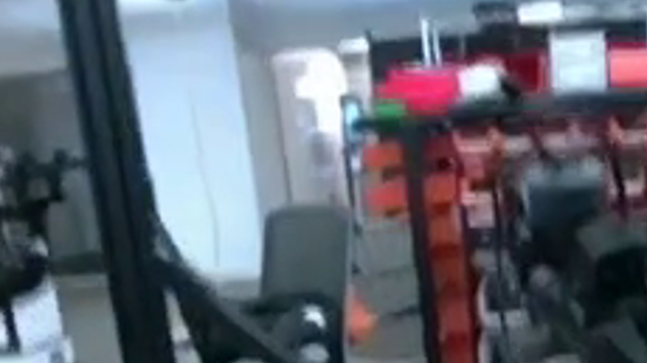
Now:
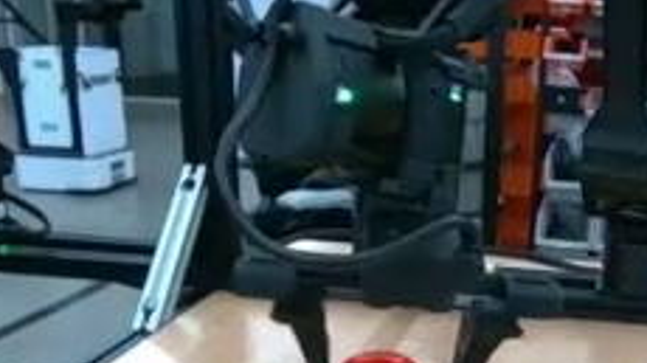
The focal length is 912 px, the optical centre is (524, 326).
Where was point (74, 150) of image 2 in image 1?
[11, 349]
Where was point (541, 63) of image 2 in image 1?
[460, 207]
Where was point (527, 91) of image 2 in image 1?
[451, 233]
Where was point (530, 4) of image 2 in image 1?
[441, 150]
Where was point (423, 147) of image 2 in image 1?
moved
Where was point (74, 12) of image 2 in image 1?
out of view
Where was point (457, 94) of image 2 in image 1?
moved
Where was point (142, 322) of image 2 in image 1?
out of view
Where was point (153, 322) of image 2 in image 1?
out of view
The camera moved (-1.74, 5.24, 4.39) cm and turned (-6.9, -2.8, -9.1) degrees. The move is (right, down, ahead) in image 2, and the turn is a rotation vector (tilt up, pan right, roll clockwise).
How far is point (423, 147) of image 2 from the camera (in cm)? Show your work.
Same point in image 1: it moved, so can't triangulate
Depth: about 47.6 cm
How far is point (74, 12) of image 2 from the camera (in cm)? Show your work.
Same point in image 1: out of view, so can't triangulate
Depth: about 449.0 cm
